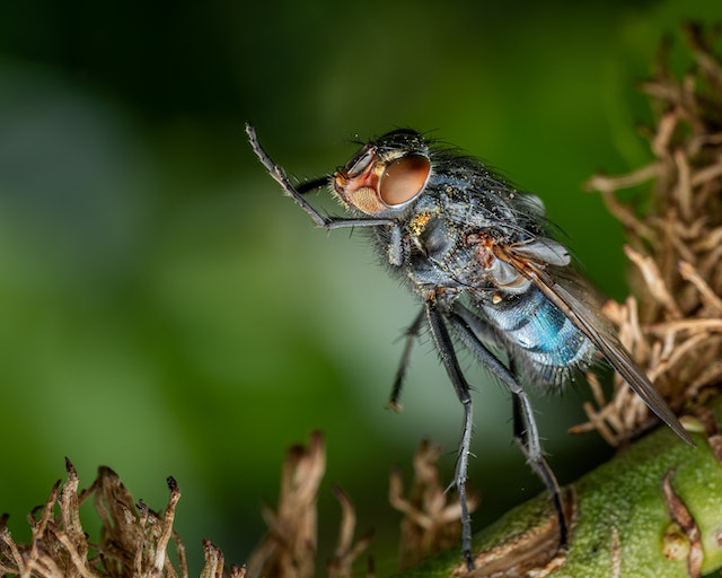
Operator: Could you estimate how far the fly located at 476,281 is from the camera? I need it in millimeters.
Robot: Maybe 50 mm.
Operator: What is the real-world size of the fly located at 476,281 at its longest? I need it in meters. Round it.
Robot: I'd say 0.02 m.
